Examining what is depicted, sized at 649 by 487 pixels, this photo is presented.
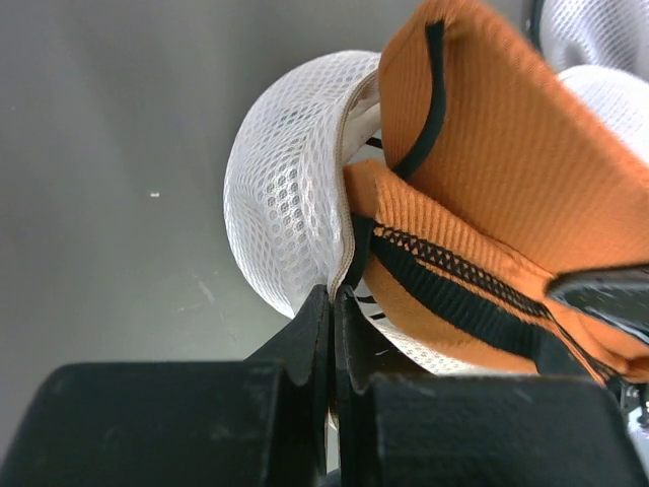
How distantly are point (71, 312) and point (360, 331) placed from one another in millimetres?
167

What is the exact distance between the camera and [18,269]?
0.18 metres

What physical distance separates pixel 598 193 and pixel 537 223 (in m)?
0.02

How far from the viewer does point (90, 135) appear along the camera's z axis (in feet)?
0.59

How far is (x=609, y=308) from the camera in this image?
0.11 metres

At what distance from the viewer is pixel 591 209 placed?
9.0 cm

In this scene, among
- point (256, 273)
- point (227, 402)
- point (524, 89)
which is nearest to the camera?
point (227, 402)

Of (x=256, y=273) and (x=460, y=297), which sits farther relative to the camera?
(x=256, y=273)

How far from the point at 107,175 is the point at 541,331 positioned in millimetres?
191

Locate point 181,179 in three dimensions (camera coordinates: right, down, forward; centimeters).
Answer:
(-7.6, -3.3, 20.2)

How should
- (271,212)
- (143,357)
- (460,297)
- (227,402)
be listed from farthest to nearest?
(143,357), (271,212), (460,297), (227,402)

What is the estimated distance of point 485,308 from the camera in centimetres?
10.7

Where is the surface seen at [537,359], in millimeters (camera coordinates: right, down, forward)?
(58, 32, 109)

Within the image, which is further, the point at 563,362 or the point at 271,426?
the point at 563,362

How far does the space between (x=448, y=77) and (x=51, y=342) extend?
0.21m

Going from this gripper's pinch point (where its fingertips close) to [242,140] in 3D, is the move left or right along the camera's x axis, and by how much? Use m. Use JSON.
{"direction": "left", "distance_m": 0.042}

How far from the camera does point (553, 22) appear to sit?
0.27 metres

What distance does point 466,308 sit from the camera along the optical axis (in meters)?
0.11

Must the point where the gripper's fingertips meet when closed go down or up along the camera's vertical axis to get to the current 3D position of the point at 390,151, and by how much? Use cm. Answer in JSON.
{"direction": "up", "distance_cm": 4.5}

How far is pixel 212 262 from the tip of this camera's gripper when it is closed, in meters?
0.10

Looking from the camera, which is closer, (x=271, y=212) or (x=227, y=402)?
(x=227, y=402)

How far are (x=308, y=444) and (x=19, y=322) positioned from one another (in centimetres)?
19.1

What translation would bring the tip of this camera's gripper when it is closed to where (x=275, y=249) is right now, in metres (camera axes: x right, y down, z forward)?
(-0.023, -0.017, 0.010)

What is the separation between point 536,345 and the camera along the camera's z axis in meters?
0.11

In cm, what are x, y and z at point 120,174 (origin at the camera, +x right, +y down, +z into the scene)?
(-10.1, -3.4, 19.0)

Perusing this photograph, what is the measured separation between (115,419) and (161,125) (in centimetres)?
18.8

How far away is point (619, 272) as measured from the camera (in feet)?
0.32
